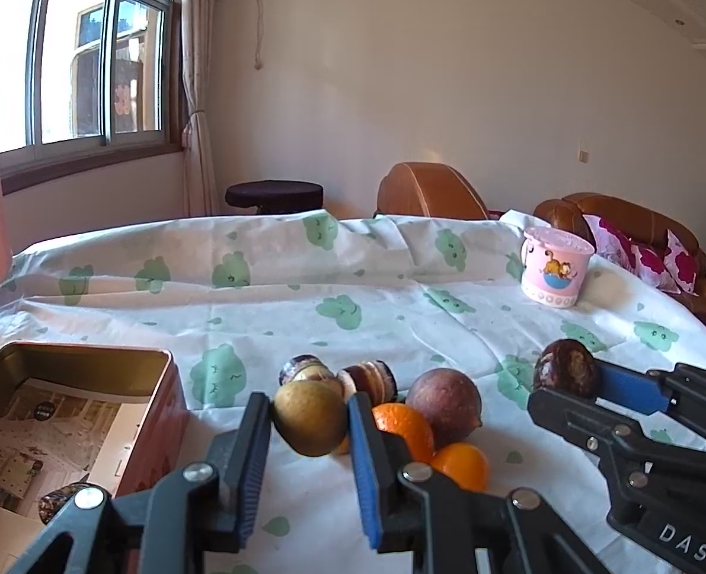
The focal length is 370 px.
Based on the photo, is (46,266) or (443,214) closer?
(46,266)

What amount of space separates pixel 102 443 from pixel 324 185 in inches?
96.62

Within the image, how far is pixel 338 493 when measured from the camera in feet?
0.557

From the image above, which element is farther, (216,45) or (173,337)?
(216,45)

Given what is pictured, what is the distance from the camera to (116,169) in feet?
4.655

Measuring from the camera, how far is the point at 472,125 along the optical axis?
2.307 metres

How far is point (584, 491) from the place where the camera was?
0.548 ft

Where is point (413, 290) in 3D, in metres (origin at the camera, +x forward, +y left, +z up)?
(0.419, -0.071, -0.004)

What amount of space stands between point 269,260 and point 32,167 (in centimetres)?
125.6

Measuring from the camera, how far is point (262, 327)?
32.0 cm

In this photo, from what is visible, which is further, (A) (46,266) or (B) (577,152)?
(B) (577,152)

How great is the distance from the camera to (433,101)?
88.68 inches

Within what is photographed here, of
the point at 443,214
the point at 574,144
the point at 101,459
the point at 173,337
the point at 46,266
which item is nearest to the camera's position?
the point at 101,459

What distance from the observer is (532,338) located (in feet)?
1.124

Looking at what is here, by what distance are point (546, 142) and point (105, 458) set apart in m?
2.961

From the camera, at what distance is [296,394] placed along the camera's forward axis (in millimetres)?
110

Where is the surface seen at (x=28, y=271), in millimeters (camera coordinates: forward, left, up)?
(309, 390, 28)

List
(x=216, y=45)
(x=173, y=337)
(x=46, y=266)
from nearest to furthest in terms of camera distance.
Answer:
(x=173, y=337) < (x=46, y=266) < (x=216, y=45)

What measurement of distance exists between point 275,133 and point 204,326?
2.339 m

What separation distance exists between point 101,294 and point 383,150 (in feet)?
7.667

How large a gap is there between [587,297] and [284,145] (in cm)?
231.1

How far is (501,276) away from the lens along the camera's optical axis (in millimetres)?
488

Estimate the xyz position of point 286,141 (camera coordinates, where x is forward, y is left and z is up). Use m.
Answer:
(2.358, 0.443, 1.023)
